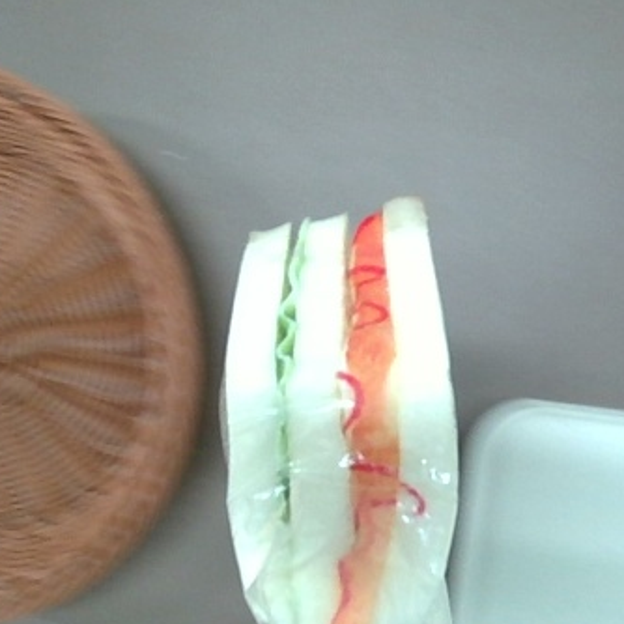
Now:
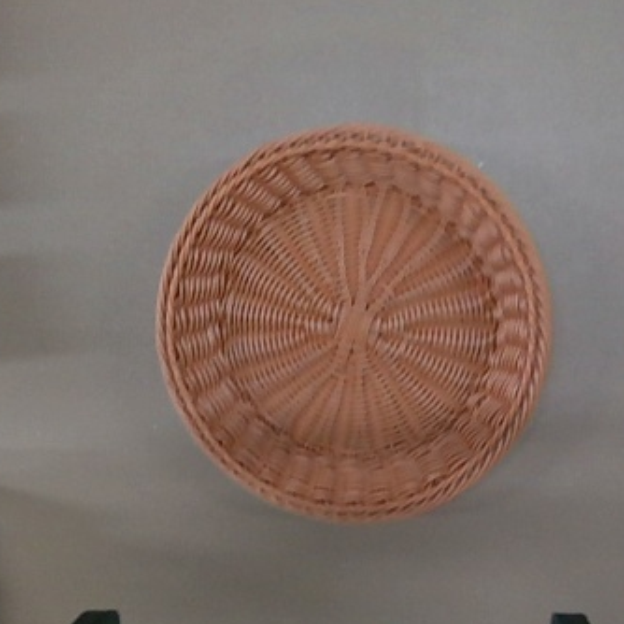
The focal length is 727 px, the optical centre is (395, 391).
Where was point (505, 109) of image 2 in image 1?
[214, 83]
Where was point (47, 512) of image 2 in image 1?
out of view
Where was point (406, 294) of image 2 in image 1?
[39, 313]
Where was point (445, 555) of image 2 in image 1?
out of view
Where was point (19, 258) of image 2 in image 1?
out of view
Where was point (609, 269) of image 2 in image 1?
hidden
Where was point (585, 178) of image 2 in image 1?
[311, 197]
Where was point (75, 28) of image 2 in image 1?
out of view
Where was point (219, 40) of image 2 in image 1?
out of view
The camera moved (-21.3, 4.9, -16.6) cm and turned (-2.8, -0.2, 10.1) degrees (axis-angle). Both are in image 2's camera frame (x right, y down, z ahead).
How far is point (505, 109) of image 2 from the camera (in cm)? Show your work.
In image 1: (214, 83)
Lens distortion: small
Without the rotation = (214, 83) rotated by (2.8, 0.2, -10.1) degrees = (158, 78)
Shift in x = 158 − 505 = -347 px
Pixels from centre = 158 − 395 = -237 px
Depth = (focal length × move right − pixels from centre × move ahead) / shift = (727 × (-21.3) − (-237) × (-16.6)) / (-347) = (-15485.1 − 3934.2) / (-347) = -19419.3 / (-347) = 56.0 cm
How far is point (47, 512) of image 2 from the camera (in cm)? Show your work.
In image 1: out of view, so can't triangulate
Depth by eye ≈ 63.5 cm
